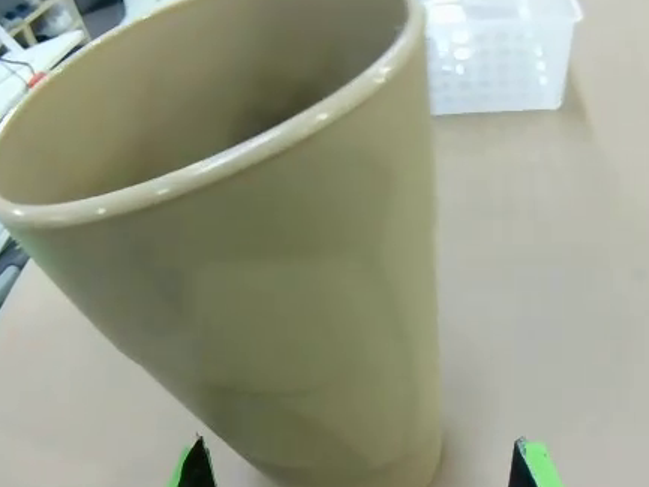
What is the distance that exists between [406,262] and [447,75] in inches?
9.84

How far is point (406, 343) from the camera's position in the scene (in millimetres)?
109

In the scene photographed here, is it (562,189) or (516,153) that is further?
(516,153)

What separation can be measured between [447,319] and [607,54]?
0.919 ft

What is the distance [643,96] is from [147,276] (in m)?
0.357

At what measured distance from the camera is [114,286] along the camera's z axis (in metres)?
0.076

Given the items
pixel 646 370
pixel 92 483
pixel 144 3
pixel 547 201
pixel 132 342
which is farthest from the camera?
pixel 144 3

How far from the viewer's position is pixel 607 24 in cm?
40.1

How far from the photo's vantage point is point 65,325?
0.938 feet

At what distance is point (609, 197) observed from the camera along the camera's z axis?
0.258 meters

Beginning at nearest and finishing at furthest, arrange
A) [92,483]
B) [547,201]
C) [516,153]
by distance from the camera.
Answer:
[92,483] → [547,201] → [516,153]

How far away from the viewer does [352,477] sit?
0.136 meters

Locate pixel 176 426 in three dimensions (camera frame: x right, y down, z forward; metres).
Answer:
(-0.066, 0.078, 0.223)

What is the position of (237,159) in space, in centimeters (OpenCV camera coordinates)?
(-1.0, -1.0, 6.4)

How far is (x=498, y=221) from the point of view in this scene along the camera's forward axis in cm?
26.4

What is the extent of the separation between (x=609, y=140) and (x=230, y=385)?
285 mm

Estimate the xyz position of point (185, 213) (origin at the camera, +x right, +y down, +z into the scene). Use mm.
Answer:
(-17, -4, 66)

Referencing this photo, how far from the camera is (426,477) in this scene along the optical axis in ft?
0.562

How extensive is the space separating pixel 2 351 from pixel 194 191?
11.57 inches

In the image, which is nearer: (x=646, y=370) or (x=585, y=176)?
(x=646, y=370)

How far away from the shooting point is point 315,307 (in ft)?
0.281

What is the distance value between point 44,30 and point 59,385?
327.4 cm

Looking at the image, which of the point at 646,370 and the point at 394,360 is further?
the point at 646,370
